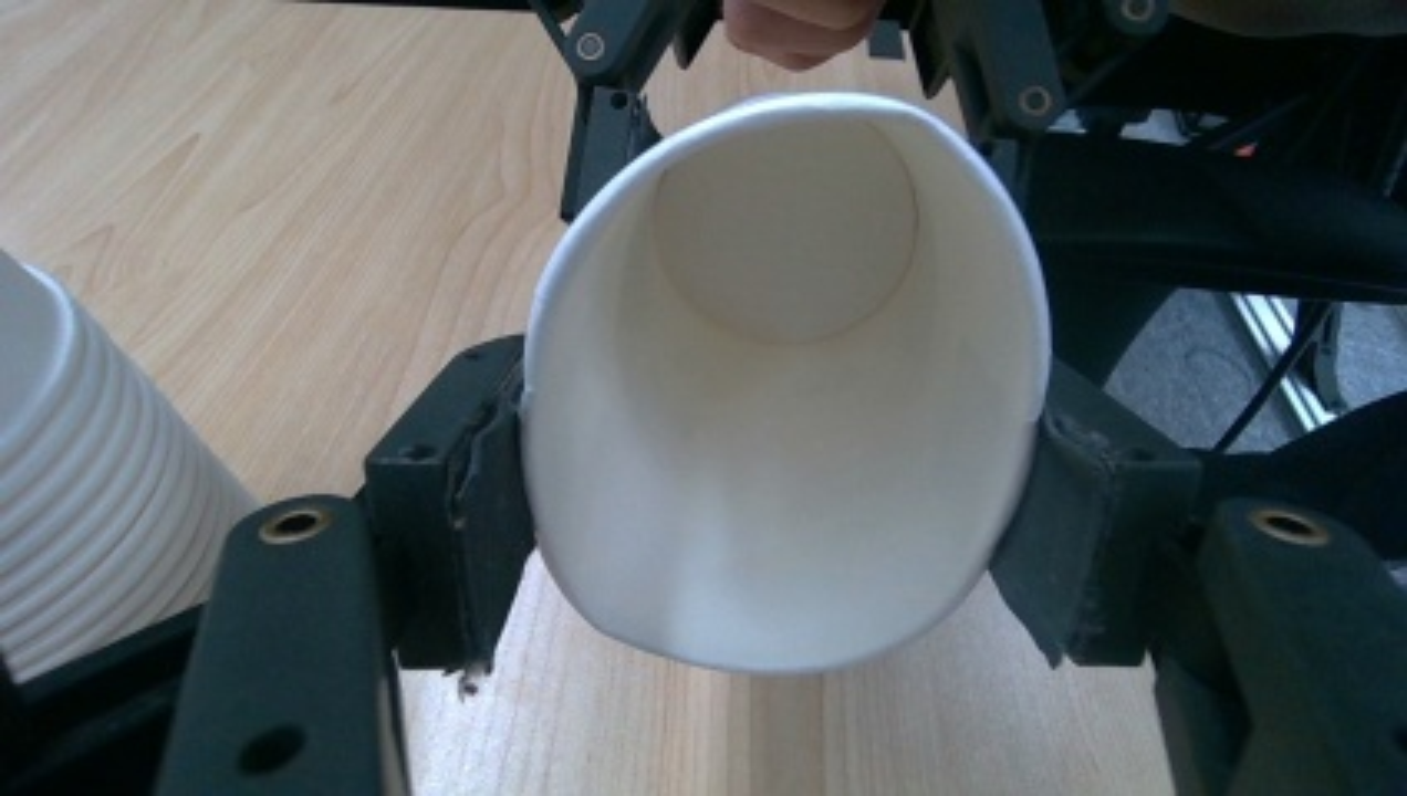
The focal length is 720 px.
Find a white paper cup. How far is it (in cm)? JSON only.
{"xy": [788, 336], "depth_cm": 15.5}
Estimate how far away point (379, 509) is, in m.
0.073
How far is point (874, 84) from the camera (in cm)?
38.6
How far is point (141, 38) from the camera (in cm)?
40.4
